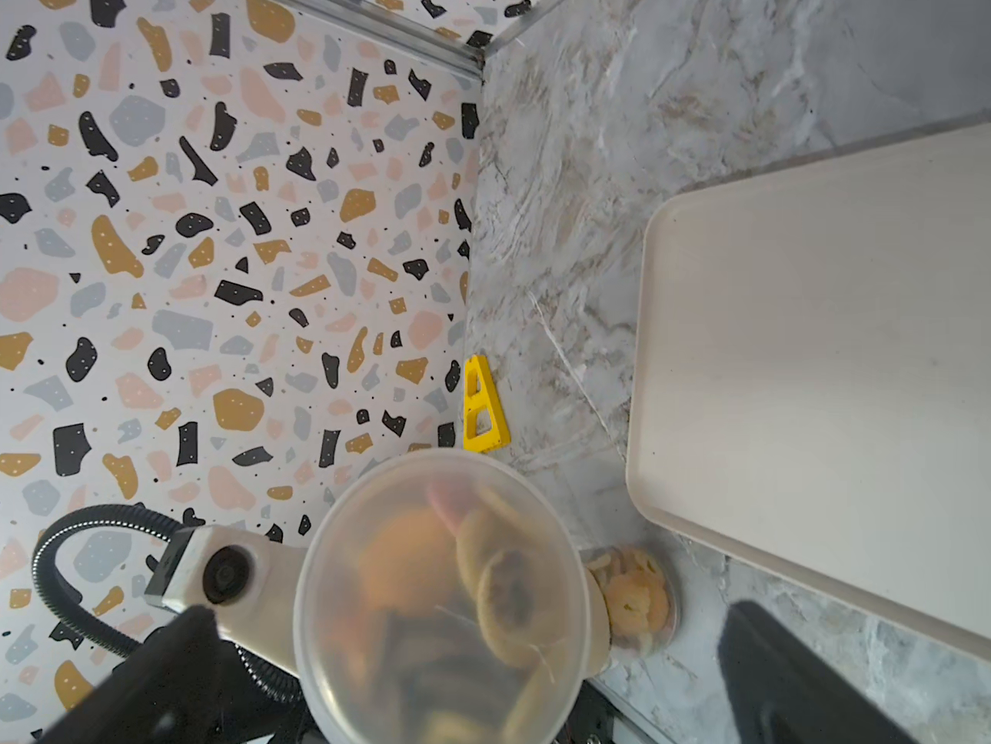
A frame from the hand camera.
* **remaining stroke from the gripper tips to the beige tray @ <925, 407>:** 19.4 cm
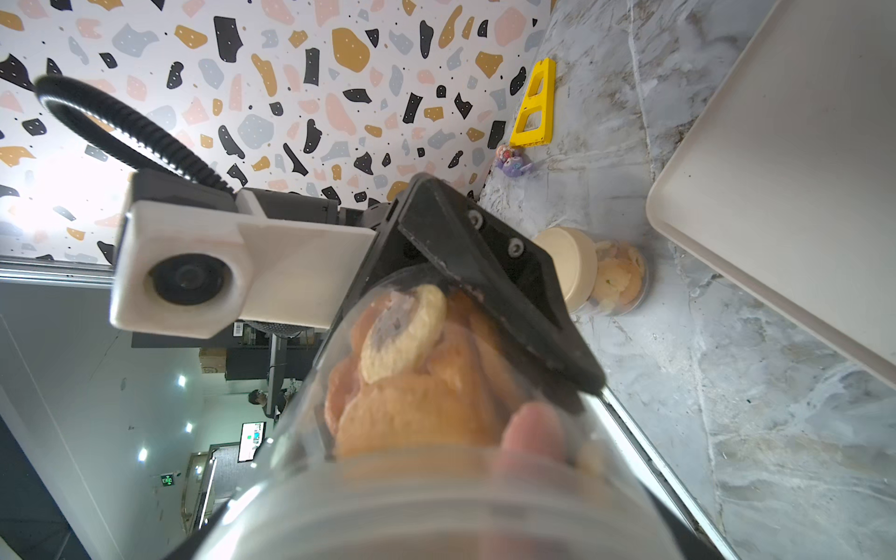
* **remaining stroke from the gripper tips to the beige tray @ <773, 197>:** 19.3 cm
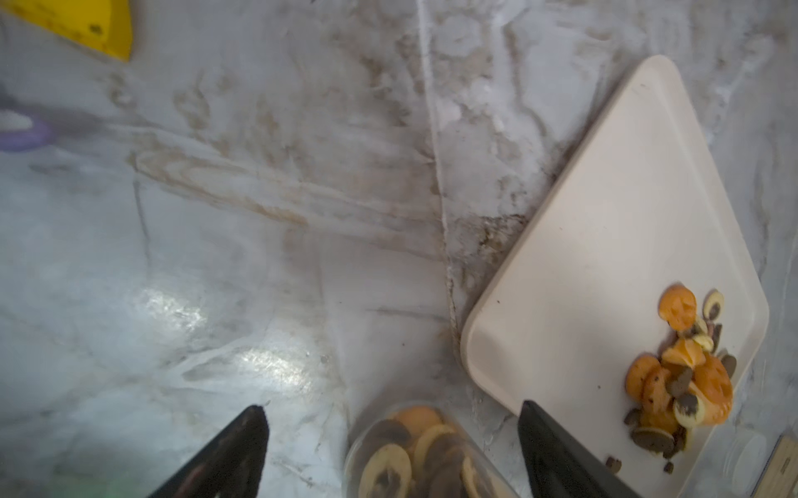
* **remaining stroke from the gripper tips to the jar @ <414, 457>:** 2.1 cm
